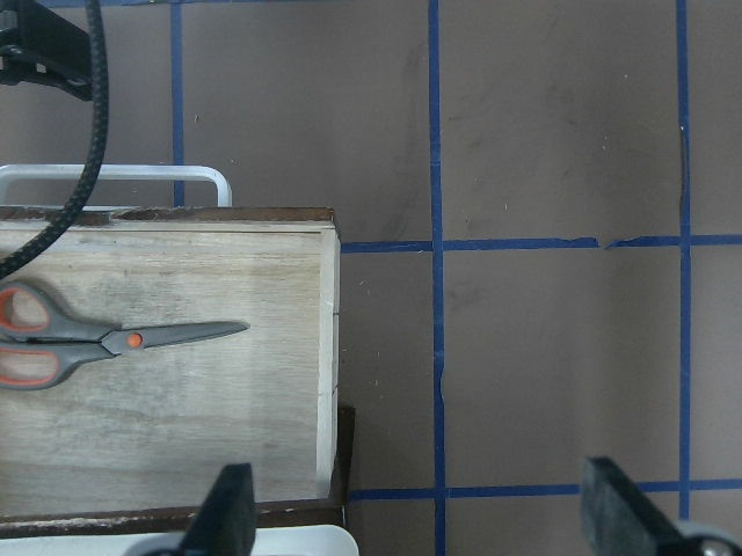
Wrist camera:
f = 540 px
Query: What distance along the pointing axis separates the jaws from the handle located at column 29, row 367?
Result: I'd say 226 millimetres.
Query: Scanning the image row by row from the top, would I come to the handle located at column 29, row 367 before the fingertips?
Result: Yes.
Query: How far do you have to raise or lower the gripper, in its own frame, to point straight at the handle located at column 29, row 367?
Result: The gripper should go 30 millimetres down.
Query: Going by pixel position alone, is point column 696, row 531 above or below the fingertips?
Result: In the picture, point column 696, row 531 is below the fingertips.
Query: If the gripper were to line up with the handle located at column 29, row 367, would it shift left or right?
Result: For the handle located at column 29, row 367, it's left.
